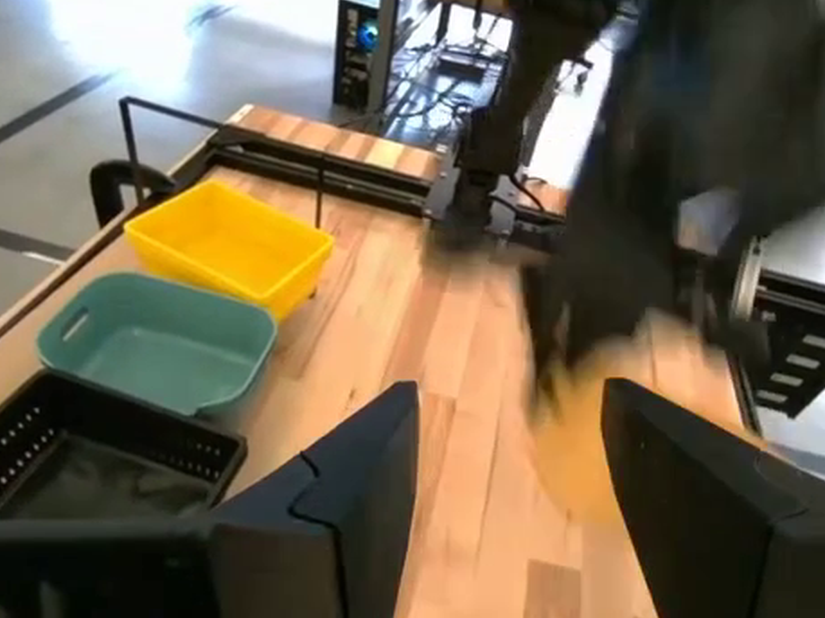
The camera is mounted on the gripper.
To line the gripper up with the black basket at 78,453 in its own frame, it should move 30 centimeters to the left and 20 centimeters down.
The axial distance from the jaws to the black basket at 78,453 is 27 centimeters.
